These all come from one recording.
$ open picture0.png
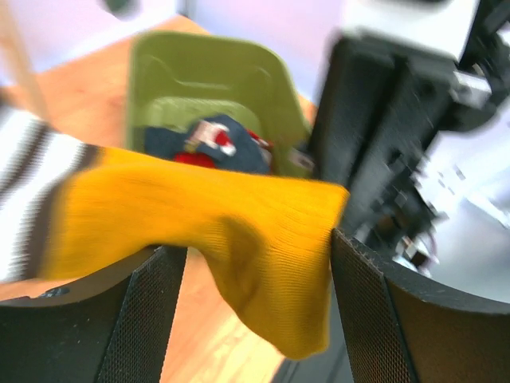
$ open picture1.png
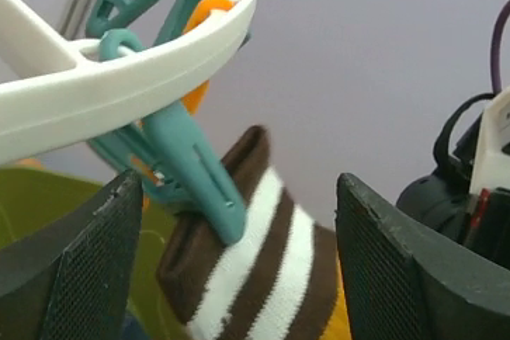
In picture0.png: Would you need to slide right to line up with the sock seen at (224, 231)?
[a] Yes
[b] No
[b]

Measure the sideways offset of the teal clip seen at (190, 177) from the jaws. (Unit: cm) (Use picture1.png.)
left by 1.6 centimeters

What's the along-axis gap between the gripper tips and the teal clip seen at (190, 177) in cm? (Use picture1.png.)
2.1 centimeters

